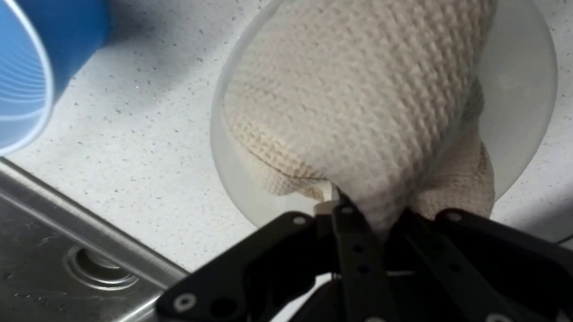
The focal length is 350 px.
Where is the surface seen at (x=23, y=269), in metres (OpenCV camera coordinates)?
(-0.420, 0.173, 0.559)

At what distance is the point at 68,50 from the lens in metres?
0.17

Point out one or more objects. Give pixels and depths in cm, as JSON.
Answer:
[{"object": "translucent bowl", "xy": [520, 85], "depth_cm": 20.0}, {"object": "beige towel", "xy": [362, 100], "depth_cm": 11.7}]

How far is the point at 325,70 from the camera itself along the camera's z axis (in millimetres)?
123

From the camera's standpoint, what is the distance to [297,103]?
0.422 feet

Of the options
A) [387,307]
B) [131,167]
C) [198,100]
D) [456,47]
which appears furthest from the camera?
[131,167]

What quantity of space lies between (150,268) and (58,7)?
294 millimetres

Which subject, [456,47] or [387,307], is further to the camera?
[456,47]

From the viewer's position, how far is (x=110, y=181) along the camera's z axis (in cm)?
31.6

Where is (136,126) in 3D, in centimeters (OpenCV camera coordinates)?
(-12.3, -2.9, 28.7)

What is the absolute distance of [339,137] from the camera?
122 millimetres

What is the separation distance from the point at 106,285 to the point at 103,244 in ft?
0.97

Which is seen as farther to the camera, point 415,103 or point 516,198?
point 516,198

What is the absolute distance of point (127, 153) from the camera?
0.30 m

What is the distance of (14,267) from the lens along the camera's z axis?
55.6cm

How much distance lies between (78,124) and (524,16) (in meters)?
0.31

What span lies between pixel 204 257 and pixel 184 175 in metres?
0.11

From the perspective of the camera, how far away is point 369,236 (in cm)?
10.1
